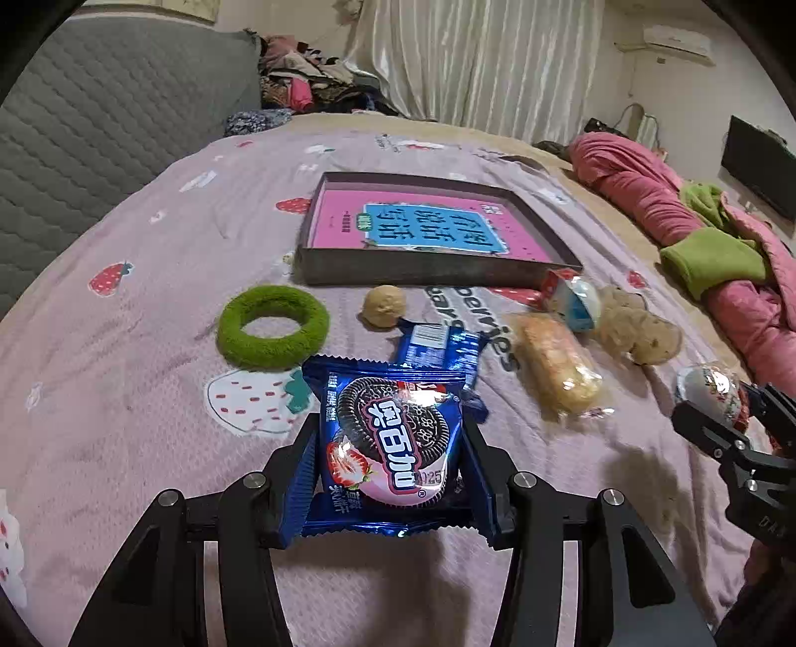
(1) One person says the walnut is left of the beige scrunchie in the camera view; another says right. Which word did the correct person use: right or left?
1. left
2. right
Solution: 1
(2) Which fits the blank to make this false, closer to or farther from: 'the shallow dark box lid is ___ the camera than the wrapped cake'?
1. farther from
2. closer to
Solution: 2
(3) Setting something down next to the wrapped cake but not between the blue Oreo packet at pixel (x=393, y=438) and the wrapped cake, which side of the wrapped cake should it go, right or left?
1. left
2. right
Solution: 2
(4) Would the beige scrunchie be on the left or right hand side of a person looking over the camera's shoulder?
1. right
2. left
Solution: 1
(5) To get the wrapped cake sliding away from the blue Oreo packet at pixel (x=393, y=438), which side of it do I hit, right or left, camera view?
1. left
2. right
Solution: 1
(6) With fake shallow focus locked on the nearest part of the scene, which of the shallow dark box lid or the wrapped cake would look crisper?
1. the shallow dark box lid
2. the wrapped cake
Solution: 2
